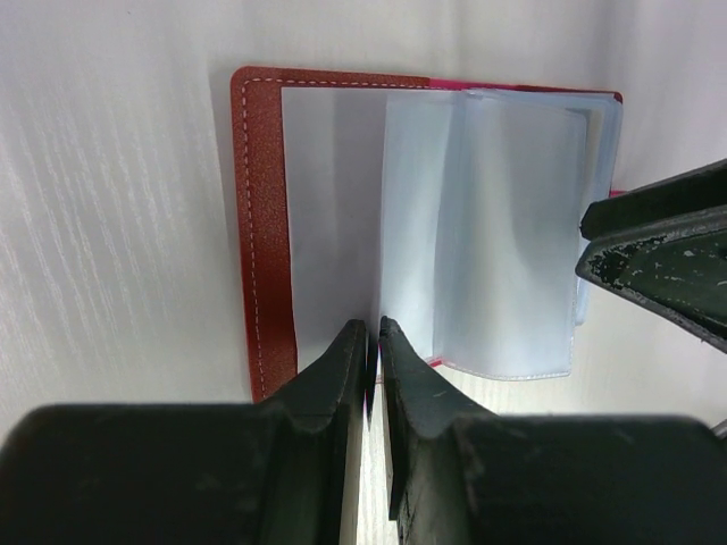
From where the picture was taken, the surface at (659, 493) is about 3.0 centimeters away.
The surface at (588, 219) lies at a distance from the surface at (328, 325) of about 10.0 centimeters.
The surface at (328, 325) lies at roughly 14.8 centimeters from the camera.
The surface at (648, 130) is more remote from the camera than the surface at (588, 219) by 4.3 centimeters.
